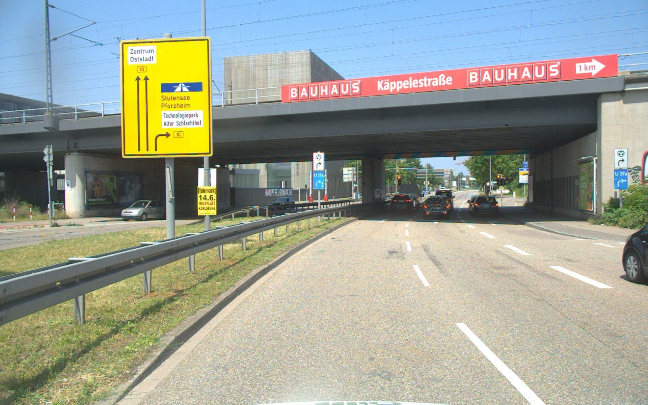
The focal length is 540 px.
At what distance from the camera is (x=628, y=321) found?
7433 mm

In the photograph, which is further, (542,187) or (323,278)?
(542,187)

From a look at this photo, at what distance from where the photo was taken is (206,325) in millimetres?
6515

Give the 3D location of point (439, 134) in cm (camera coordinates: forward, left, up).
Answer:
(3311, -668, 377)

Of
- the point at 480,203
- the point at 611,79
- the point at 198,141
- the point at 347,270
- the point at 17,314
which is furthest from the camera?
the point at 480,203

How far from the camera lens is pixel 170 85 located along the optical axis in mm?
14601

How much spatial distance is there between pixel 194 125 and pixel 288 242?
421 centimetres

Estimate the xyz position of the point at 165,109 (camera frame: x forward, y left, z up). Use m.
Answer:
(14.62, 4.38, 2.31)

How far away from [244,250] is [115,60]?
590cm

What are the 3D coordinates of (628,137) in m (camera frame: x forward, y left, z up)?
(26.19, -14.39, 2.82)

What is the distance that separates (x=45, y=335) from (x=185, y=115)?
9.73 m

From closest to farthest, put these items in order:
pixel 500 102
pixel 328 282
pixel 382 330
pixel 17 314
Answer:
pixel 17 314 < pixel 382 330 < pixel 328 282 < pixel 500 102

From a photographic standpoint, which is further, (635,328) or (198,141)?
(198,141)

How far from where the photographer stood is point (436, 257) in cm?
1472

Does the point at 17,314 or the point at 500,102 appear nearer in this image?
the point at 17,314

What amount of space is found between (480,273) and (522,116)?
66.7ft

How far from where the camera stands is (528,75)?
27.7m

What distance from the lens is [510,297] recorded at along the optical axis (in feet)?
29.7

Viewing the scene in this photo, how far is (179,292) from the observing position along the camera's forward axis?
796 cm

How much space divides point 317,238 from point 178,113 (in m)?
6.95

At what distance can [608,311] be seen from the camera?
807 centimetres

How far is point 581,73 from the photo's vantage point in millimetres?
26732

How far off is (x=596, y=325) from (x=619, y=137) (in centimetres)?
2229
